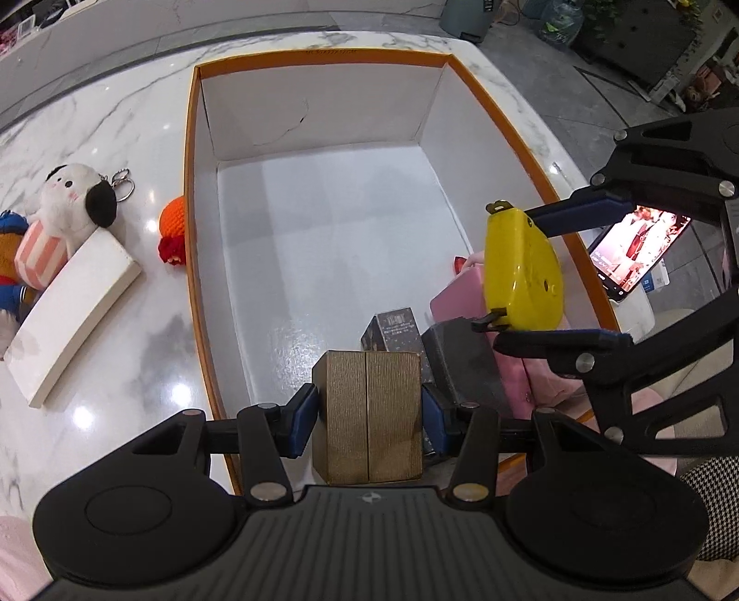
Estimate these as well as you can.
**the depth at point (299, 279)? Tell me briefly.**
247 mm, roughly.

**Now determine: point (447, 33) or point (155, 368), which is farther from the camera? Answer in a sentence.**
My answer is point (447, 33).

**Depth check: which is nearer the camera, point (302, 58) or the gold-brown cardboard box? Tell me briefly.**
The gold-brown cardboard box.

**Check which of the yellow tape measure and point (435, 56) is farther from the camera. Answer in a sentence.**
Point (435, 56) lies farther out.

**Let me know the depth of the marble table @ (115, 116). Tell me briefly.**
Maybe 279 mm.

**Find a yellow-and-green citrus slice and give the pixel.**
I can't tell, because I don't see any yellow-and-green citrus slice.

